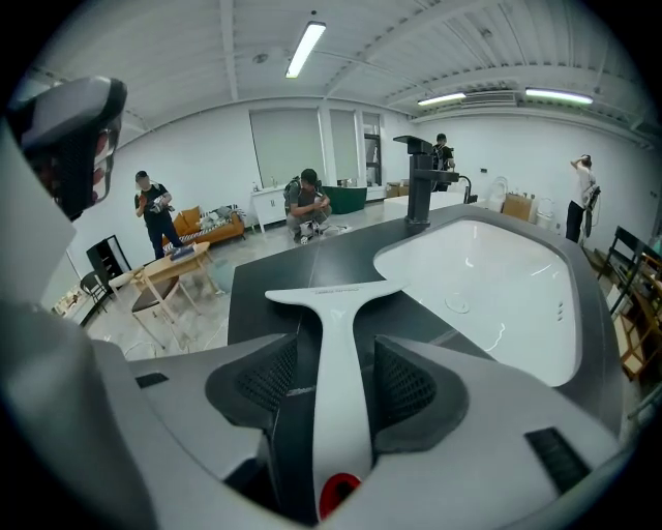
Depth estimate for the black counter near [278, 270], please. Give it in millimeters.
roughly 226 mm

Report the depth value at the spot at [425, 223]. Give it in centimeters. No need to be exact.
roughly 33 cm

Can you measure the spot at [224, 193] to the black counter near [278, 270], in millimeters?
roughly 3603 mm

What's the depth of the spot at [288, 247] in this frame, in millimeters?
roughly 2211 mm

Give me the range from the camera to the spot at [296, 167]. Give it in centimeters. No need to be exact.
roughly 325 cm

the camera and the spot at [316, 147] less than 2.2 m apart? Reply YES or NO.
NO

